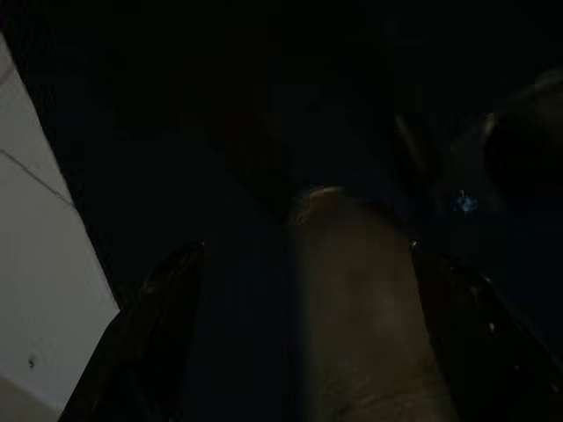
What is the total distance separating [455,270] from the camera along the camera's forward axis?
8.5cm

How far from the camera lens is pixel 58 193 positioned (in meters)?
0.653

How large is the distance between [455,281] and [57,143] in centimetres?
72.4

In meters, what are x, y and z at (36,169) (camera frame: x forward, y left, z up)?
(0.644, 0.454, 0.079)

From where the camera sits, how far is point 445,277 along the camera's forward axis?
0.086 metres

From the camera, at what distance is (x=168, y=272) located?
0.085 m

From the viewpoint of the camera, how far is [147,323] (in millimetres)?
71

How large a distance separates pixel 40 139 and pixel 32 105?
58 mm

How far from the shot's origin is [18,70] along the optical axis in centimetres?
60.3

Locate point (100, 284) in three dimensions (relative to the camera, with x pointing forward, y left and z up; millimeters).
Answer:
(677, 351, -141)

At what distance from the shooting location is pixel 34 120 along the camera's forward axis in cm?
62.4

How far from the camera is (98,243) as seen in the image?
65.8 cm

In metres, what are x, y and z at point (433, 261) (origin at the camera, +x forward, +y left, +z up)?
(0.092, -0.040, -0.013)

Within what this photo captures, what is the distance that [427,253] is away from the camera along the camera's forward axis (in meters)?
0.096
